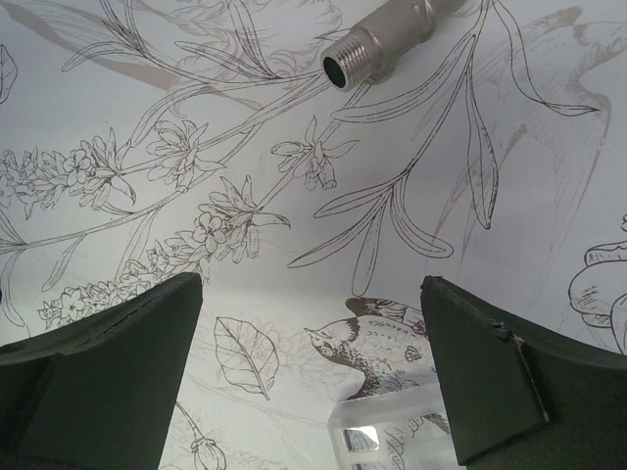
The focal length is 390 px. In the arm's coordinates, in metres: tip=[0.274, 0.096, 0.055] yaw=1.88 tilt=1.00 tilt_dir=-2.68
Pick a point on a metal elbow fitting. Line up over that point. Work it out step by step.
Metal elbow fitting: at (364, 56)
Where the gripper would land: (328, 282)
Offset right in the picture ≈ 0.025 m
Offset up in the picture ≈ 0.094 m
Picture right, in the arm's axes = (cos(yaw), sin(yaw)) = (cos(1.88), sin(1.88)) = (-0.304, 0.953)
Picture up, in the arm's axes = (-sin(yaw), cos(yaw)) = (-0.953, -0.304)
Move = offset right · picture right + offset up · picture up = 0.025 · (-0.304, 0.953) + 0.094 · (-0.953, -0.304) = (-0.097, -0.005) m
New position = tip + move = (0.274, 0.096) + (-0.097, -0.005) = (0.177, 0.091) m
Distance to move = √((-0.097)² + (-0.005)²) = 0.097 m
Already lined up (within 0.02 m)? 0.097 ≥ 0.02, so no
